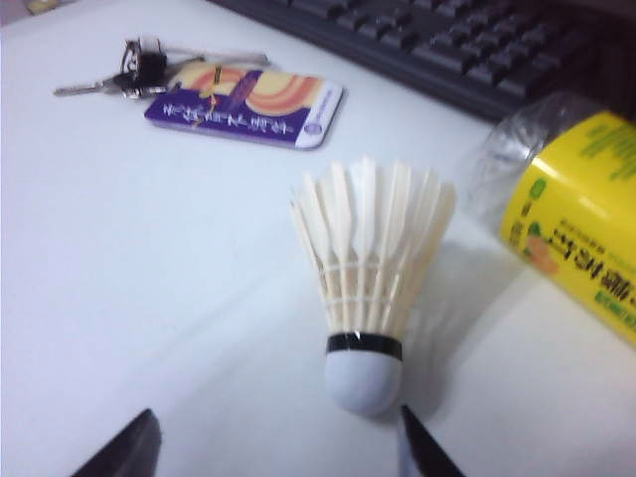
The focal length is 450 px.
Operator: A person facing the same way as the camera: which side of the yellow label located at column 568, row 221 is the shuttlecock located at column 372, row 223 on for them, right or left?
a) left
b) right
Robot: a
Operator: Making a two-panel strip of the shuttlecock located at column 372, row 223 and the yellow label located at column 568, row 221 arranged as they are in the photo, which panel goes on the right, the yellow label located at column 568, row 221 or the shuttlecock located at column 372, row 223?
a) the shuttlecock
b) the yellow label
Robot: b
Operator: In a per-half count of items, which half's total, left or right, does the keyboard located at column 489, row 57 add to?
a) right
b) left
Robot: a
